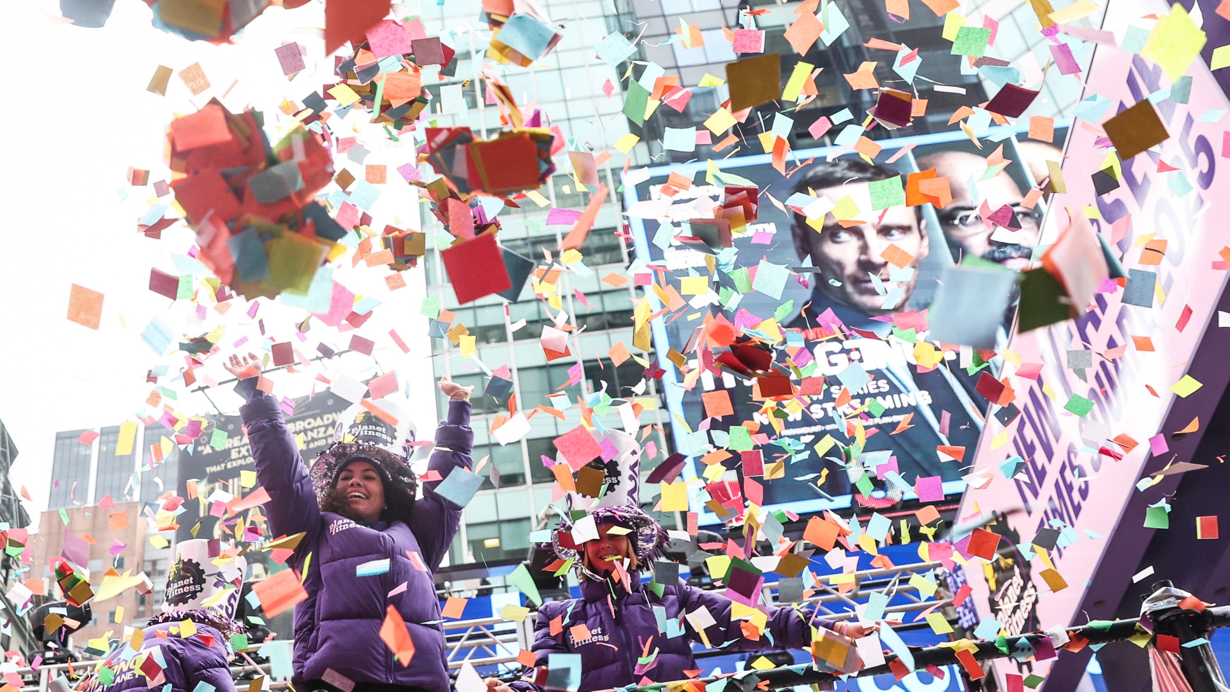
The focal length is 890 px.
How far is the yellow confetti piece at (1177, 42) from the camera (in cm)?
178.7
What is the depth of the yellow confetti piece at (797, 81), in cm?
263.5
